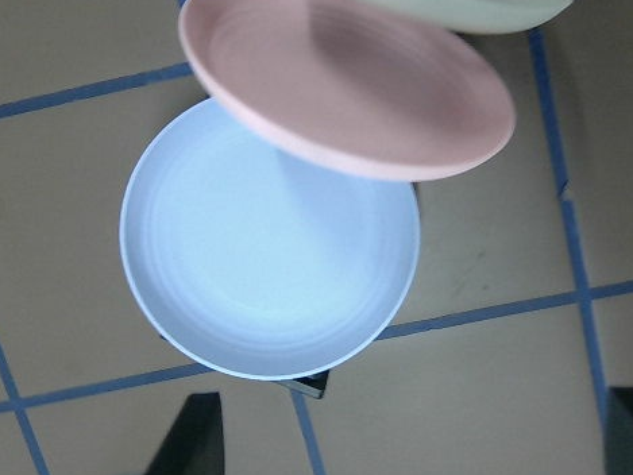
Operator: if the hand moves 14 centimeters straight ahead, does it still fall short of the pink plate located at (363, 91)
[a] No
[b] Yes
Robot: b
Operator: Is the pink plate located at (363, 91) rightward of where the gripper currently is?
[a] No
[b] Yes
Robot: a
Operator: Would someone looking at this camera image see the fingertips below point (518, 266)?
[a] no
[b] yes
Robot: b
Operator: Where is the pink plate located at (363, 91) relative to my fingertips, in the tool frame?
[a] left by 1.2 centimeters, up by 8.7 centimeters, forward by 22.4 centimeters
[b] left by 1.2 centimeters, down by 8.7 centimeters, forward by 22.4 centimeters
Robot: a
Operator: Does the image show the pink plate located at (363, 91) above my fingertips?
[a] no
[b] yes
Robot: b
